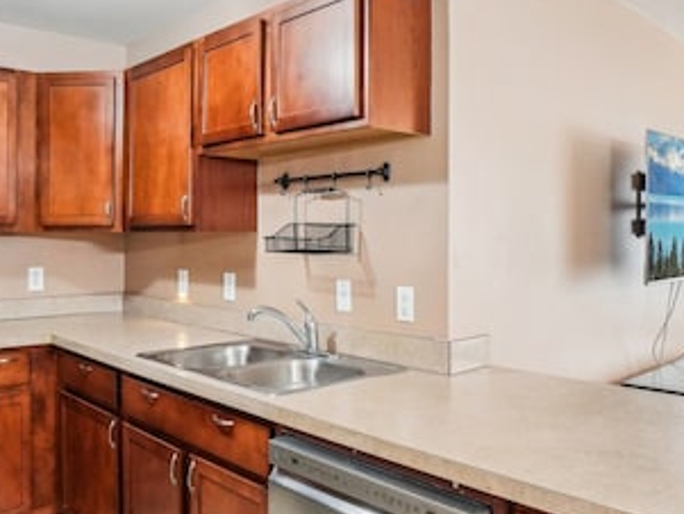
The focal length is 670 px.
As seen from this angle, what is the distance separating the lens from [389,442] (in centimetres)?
154

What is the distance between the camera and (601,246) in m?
3.12

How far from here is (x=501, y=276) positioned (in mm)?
2467

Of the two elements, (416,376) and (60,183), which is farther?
(60,183)

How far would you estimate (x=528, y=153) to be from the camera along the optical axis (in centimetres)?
260

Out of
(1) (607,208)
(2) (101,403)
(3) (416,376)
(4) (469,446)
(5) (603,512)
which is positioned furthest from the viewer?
(1) (607,208)

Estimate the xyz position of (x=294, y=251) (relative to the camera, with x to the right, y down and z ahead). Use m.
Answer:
(-0.19, -0.02, 2.62)

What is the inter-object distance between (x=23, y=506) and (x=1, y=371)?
61cm

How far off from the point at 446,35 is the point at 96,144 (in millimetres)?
1934

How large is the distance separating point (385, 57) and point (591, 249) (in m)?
1.48

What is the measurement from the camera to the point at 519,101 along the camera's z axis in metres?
2.54

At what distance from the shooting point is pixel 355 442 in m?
1.61

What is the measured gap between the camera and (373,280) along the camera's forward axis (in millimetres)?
2459

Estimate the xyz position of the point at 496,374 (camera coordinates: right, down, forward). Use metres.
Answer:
(0.50, 0.38, 2.26)

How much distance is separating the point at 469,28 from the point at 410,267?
2.72ft

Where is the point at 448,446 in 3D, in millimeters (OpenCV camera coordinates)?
(229, 411, 1485)

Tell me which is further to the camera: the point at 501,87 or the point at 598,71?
the point at 598,71

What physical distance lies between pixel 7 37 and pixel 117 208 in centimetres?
113

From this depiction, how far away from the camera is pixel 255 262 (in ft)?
9.90

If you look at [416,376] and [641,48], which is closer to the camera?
[416,376]

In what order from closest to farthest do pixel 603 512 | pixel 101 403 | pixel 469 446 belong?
pixel 603 512, pixel 469 446, pixel 101 403

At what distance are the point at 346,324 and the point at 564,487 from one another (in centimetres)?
136

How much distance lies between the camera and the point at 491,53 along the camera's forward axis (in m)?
2.39
